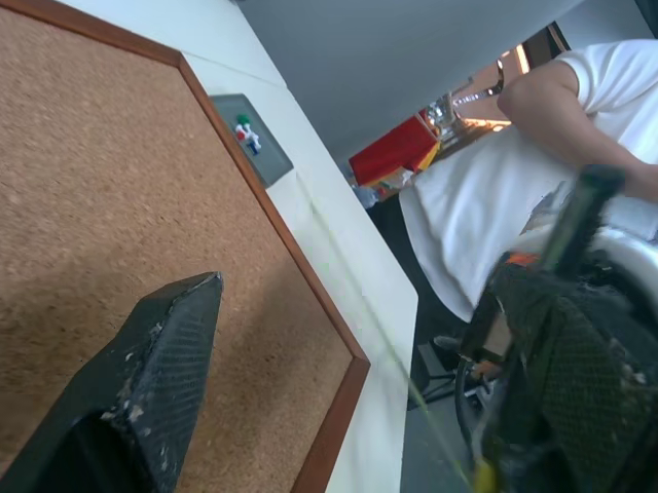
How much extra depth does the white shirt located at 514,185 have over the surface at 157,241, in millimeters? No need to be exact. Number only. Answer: 491
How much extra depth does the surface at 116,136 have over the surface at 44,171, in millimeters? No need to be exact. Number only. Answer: 47
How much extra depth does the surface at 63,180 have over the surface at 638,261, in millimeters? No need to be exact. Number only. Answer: 42
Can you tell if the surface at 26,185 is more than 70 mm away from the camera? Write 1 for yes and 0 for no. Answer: 1
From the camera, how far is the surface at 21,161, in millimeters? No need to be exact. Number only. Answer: 150
